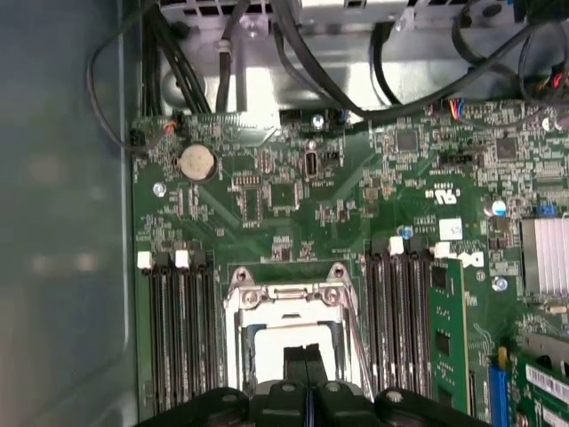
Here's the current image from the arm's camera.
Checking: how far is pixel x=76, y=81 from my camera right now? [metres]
About 0.159m
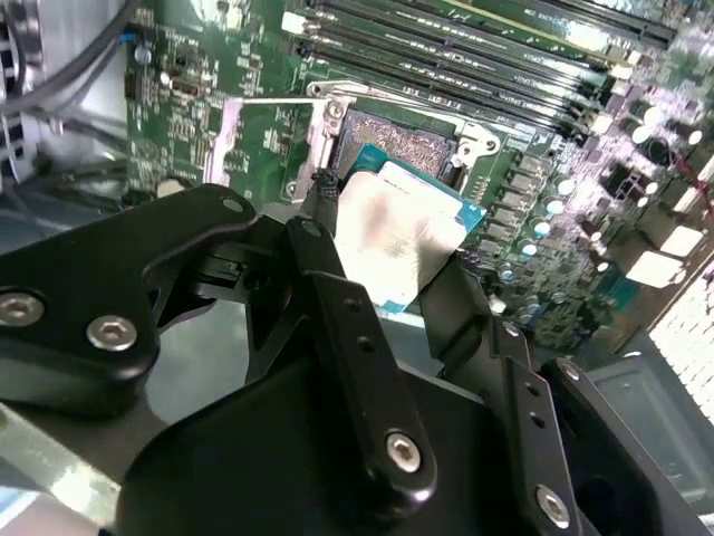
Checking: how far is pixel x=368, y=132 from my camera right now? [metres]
About 0.226m
